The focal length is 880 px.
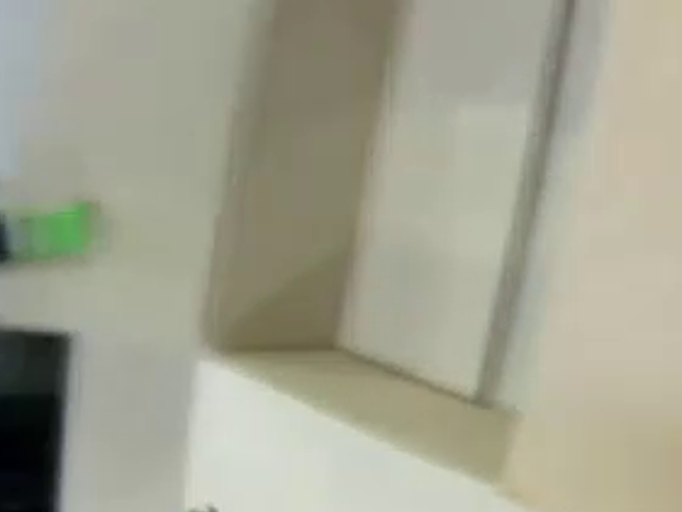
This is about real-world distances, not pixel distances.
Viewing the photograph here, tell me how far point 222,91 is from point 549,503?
27.8 centimetres

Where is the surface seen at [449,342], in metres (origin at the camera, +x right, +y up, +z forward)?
(0.061, -0.049, 0.501)

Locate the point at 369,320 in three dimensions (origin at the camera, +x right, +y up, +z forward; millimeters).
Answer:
(17, -40, 551)

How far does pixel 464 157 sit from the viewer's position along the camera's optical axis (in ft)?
1.644

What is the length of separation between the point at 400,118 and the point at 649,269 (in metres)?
0.273

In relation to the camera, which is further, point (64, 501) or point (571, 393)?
point (64, 501)

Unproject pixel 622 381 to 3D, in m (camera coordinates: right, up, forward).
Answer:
(0.098, -0.043, 0.298)

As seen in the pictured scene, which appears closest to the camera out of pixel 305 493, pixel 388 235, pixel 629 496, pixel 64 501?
pixel 629 496

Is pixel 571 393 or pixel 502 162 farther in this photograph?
pixel 502 162

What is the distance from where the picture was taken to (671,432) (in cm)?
28.7

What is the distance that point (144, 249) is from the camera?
0.476 m

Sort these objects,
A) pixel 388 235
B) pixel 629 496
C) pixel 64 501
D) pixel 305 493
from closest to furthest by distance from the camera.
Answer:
pixel 629 496, pixel 305 493, pixel 388 235, pixel 64 501

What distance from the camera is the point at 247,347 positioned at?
51.9 cm

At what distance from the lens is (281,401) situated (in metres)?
0.448

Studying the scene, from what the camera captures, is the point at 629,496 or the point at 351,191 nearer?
the point at 629,496

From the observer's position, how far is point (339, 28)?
510 millimetres

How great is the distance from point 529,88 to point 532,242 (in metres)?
0.084

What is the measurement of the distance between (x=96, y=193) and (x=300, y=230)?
125mm

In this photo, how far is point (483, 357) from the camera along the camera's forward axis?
1.581 feet

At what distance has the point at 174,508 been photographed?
694 millimetres

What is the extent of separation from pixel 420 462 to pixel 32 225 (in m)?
0.234

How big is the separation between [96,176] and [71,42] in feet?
0.237

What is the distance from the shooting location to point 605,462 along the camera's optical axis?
11.79 inches
